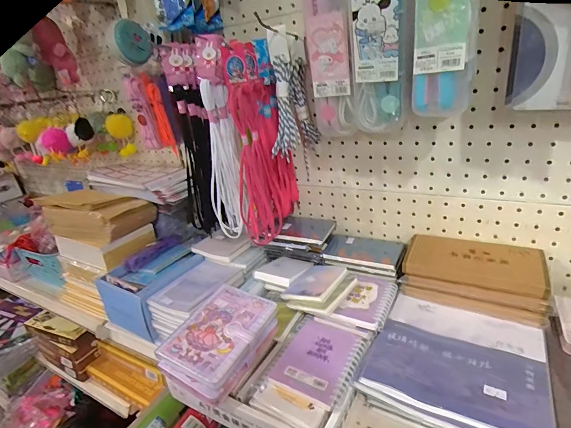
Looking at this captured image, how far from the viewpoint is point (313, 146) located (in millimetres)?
621

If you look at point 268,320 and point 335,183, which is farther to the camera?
point 335,183

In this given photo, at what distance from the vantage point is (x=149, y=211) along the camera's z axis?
0.719 m

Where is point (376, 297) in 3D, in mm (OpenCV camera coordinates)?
(138, 126, 516)

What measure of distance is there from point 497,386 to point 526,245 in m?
0.241

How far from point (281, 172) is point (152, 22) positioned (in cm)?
35.4

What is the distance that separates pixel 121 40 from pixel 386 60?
0.443 metres

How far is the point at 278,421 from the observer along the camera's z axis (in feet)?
1.292

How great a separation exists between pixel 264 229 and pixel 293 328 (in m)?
0.177

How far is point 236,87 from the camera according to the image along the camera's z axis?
0.503 meters

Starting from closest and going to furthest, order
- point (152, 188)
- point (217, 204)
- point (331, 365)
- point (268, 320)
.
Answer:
point (331, 365)
point (268, 320)
point (217, 204)
point (152, 188)

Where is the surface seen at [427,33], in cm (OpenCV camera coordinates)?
(15.3, -19.5, 36.7)

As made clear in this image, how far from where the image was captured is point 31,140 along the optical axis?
854 mm

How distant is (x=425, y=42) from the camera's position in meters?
0.371

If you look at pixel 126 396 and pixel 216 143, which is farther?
pixel 126 396

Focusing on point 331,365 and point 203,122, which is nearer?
point 331,365

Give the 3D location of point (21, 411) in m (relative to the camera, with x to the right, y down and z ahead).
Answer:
(-0.871, 0.652, 1.120)

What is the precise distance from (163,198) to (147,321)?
24.2cm

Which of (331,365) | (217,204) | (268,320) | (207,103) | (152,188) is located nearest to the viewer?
(331,365)

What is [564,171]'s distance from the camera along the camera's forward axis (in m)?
0.461

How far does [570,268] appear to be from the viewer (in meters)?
0.501

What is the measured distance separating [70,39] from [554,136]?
104.8 centimetres

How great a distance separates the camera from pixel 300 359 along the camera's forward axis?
1.450 ft
